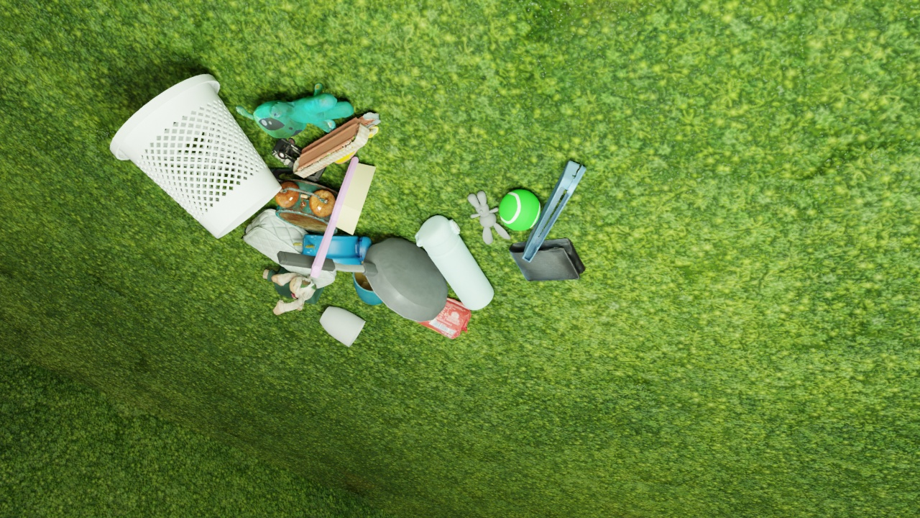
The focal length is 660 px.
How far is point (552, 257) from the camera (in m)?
1.145
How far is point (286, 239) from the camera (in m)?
1.309
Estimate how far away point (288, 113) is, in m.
0.992
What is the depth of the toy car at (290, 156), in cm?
114.2
